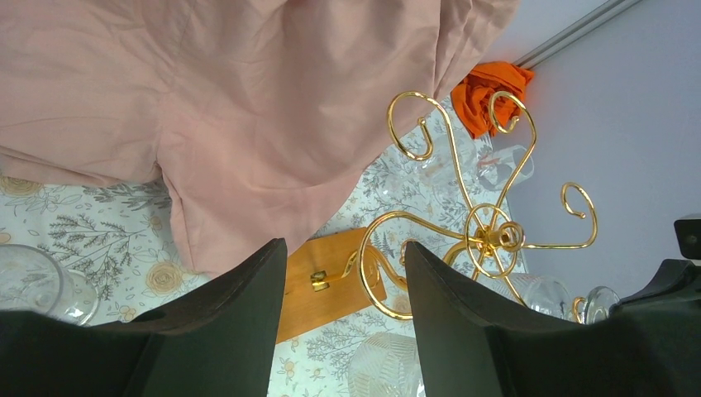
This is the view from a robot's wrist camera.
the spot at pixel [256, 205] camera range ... 468 millimetres
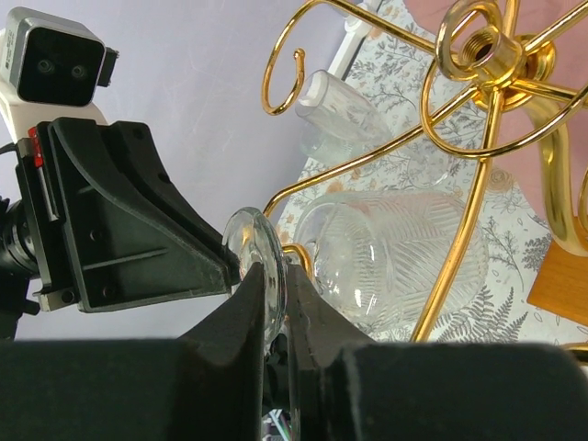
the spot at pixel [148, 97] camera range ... 641 millimetres
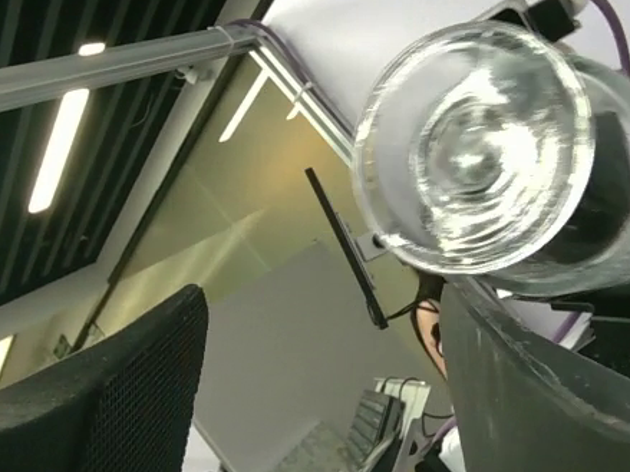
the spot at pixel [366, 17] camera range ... 784 millimetres
